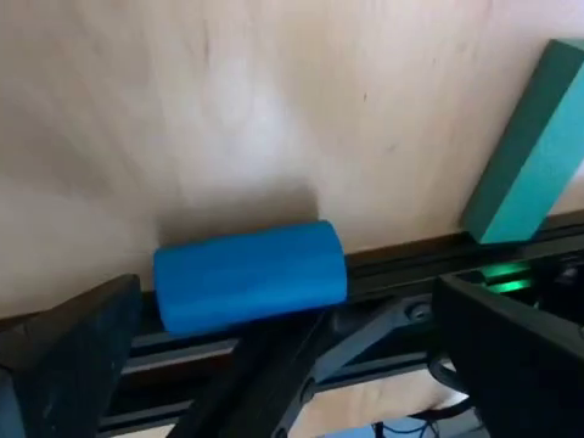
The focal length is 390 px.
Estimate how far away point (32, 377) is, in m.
0.063
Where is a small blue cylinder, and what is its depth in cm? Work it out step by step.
Position in the image: (245, 278)
Opposite edges: (157, 295), (344, 259)
Span in pixels = sqrt((344 - 157)^2 + (295 - 259)^2) = 190 px
Actual span ≈ 6.1 cm
Distance from the camera = focal length * actual span / span in pixels = 390 * 6.1 / 190 = 12.5 cm
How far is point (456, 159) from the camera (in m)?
0.137
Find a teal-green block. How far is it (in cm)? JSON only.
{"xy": [583, 79], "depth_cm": 11.1}
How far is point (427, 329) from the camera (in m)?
0.170
